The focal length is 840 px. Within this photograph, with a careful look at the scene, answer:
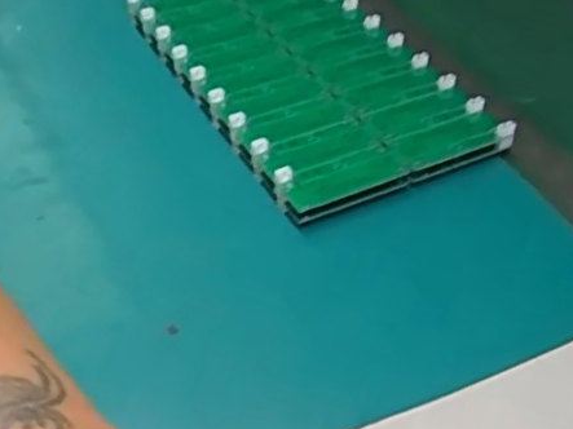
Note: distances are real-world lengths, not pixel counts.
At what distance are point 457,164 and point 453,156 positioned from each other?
0.041 feet

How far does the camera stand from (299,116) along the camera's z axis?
1.587 feet

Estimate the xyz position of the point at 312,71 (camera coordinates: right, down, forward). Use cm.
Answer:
(1.6, -8.9, 51.8)

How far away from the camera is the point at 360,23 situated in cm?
56.0

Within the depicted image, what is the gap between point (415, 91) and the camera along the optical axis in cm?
50.3

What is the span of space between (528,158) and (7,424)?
0.332 m

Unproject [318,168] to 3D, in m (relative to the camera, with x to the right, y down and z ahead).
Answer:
(0.017, -0.025, 0.449)

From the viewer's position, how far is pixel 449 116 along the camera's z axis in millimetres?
479

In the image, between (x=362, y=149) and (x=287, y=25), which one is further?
(x=287, y=25)

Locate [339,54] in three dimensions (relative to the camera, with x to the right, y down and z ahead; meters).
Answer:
(0.034, -0.101, 0.528)

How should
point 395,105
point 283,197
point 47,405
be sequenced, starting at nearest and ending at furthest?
point 47,405 < point 283,197 < point 395,105

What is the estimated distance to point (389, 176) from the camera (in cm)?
44.0

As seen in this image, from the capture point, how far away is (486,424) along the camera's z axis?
0.330 m

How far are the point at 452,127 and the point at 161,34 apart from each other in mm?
202

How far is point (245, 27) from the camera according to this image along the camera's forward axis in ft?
1.851

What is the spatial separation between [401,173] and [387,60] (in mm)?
118

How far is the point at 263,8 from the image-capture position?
57.5 centimetres

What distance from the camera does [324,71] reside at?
1.684 feet

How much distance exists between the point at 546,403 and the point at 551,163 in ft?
0.585

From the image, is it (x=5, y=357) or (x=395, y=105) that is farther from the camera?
(x=395, y=105)

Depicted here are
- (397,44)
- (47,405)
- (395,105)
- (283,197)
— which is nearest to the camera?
(47,405)

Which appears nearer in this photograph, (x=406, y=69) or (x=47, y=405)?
(x=47, y=405)

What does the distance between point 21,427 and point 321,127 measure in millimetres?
275
